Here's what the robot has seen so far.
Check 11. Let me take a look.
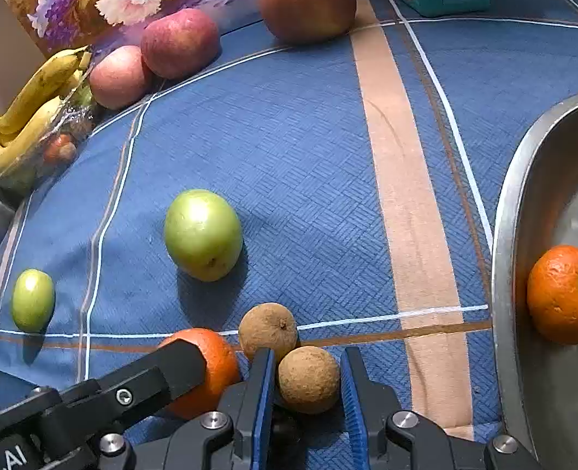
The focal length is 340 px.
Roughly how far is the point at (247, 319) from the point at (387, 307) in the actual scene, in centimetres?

5.7 centimetres.

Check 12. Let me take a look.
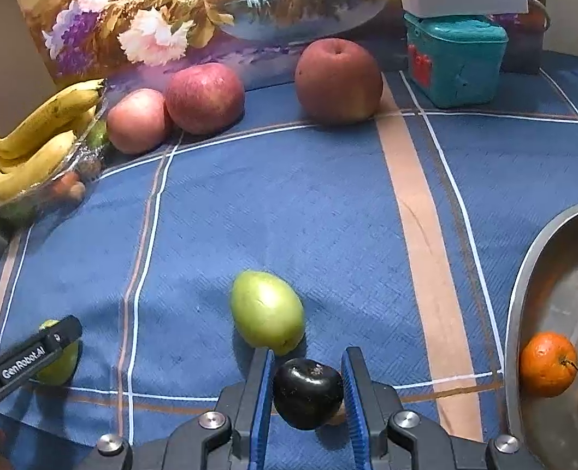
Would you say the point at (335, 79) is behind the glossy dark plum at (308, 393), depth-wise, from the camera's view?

Yes.

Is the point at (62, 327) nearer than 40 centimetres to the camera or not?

Yes.

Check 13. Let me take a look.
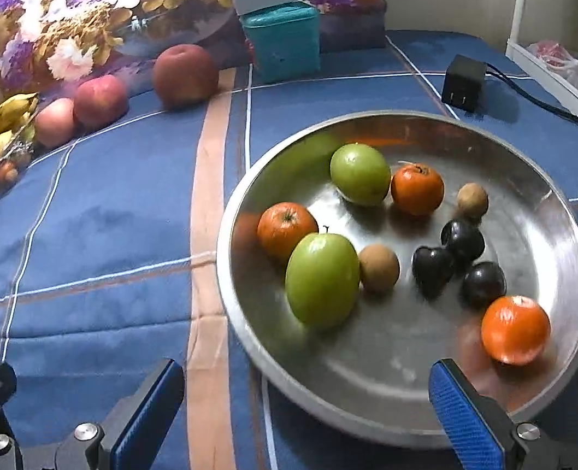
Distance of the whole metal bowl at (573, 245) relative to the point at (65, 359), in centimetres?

35.5 centimetres.

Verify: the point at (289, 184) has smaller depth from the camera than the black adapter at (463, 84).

Yes.

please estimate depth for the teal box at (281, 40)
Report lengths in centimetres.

32.2 centimetres.

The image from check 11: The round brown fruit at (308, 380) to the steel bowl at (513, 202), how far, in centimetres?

9.7 centimetres.

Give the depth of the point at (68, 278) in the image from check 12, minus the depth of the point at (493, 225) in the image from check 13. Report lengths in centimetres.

5.3 centimetres.

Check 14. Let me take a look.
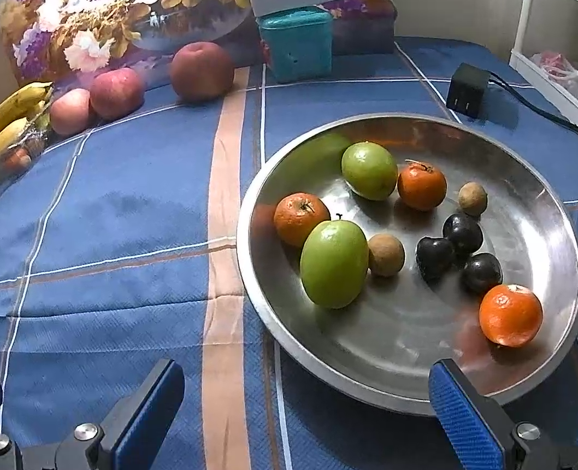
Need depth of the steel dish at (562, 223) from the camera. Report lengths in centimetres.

18.0 centimetres.

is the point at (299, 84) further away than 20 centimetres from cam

Yes.

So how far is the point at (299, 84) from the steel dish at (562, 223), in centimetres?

30.9 centimetres.

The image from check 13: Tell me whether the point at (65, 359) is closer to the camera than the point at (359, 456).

No.

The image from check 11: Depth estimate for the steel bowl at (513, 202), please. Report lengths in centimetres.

9.9 centimetres.

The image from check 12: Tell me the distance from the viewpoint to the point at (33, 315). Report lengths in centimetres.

24.8 centimetres.

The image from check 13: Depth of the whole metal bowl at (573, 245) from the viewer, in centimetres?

15.7 centimetres.

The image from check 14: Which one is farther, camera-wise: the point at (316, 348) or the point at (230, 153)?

The point at (230, 153).

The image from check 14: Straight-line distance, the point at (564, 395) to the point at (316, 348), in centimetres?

16.4 centimetres.

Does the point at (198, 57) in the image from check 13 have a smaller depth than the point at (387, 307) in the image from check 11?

No.

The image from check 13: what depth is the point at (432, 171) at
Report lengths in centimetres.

20.3 centimetres.

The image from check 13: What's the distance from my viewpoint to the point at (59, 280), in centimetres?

23.3 centimetres.

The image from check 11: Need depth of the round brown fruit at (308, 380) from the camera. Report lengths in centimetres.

10.9 centimetres.

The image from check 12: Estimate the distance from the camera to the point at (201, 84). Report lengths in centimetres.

28.0 centimetres.

